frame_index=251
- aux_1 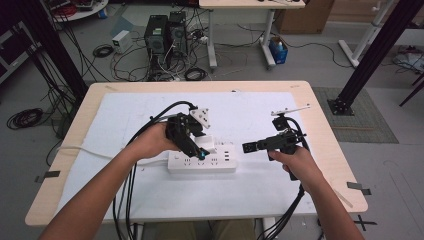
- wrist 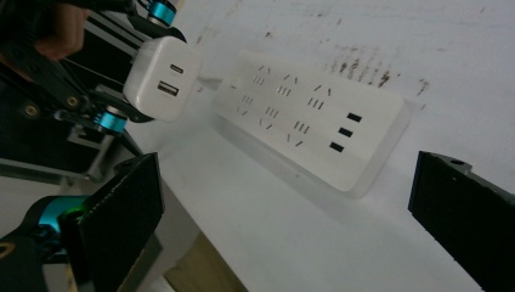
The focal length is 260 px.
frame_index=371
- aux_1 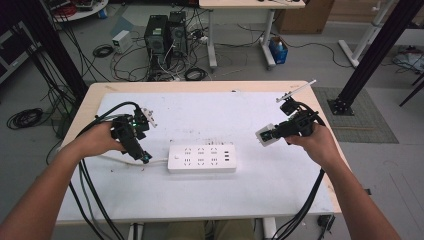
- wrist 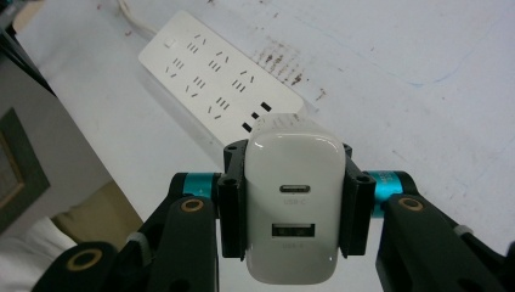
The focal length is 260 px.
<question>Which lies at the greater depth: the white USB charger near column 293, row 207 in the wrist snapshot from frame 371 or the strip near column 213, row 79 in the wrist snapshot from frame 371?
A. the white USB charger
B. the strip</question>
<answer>B.</answer>
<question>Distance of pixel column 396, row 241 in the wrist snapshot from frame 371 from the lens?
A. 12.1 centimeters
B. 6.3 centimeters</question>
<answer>B.</answer>
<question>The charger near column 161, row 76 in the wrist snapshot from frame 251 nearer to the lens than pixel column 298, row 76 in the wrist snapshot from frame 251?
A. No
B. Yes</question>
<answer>B.</answer>
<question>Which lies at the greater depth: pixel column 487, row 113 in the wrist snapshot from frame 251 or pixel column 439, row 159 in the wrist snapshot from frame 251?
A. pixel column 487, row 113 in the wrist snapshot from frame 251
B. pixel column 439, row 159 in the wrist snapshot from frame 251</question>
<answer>A.</answer>
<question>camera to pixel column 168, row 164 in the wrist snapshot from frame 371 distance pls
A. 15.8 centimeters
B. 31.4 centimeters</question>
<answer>B.</answer>
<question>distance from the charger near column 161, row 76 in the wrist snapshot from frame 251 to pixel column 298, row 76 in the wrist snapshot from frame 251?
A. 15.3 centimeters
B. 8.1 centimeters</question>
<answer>A.</answer>
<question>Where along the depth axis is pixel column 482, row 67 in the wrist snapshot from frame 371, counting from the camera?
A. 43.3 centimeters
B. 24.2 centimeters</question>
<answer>B.</answer>
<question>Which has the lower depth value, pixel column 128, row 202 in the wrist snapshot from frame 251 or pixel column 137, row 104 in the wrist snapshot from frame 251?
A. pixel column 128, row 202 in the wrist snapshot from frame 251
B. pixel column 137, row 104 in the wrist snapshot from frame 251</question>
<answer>A.</answer>
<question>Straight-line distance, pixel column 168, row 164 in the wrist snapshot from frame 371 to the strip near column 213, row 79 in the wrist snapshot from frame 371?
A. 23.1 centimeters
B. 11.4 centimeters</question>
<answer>B.</answer>
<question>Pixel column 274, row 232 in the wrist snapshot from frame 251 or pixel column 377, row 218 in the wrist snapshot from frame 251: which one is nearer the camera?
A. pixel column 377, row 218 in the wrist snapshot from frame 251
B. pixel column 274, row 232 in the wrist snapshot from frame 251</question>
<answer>A.</answer>
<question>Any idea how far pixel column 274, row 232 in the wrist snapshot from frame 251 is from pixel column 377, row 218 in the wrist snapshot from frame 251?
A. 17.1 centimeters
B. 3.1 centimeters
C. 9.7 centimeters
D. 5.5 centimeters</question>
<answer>C.</answer>
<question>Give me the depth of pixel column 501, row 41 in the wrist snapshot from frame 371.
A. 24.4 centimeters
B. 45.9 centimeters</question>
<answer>A.</answer>
